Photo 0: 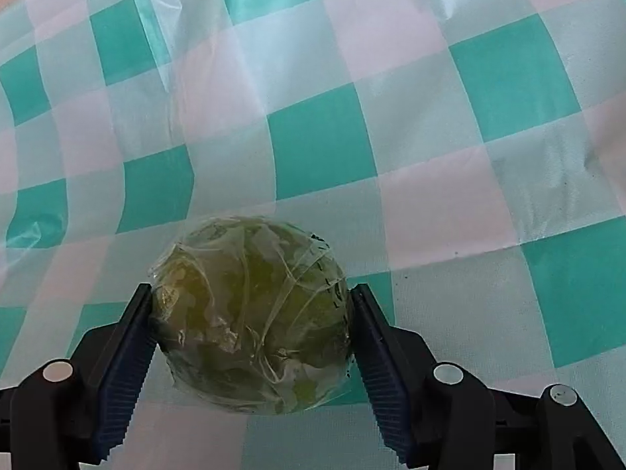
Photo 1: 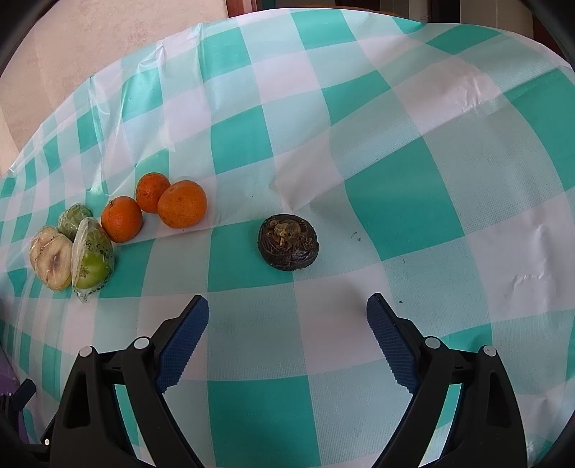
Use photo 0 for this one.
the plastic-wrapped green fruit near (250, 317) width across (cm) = 4.9
